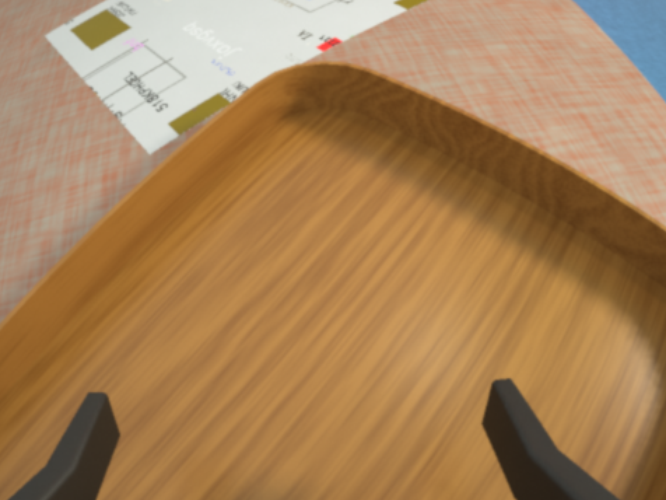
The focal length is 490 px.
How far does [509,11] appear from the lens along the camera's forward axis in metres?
0.307

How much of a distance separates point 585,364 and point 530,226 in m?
0.065

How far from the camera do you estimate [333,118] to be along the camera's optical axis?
24.5 centimetres

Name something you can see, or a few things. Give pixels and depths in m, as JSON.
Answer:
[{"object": "tray", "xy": [336, 390], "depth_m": 0.171}]

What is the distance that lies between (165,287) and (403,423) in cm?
11.0

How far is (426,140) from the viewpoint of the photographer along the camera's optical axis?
231 mm

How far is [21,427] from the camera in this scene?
0.162 metres

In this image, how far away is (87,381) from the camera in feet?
0.569

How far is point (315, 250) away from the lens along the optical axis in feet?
0.665

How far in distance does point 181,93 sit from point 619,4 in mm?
1999

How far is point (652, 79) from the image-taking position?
4.286 ft

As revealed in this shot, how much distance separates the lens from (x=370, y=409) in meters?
0.167

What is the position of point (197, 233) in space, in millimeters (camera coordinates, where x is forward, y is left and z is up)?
(210, 59, 8)

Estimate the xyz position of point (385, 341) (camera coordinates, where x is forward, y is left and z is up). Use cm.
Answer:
(18.0, -2.0, -3.4)

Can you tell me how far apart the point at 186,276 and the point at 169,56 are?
0.171 m
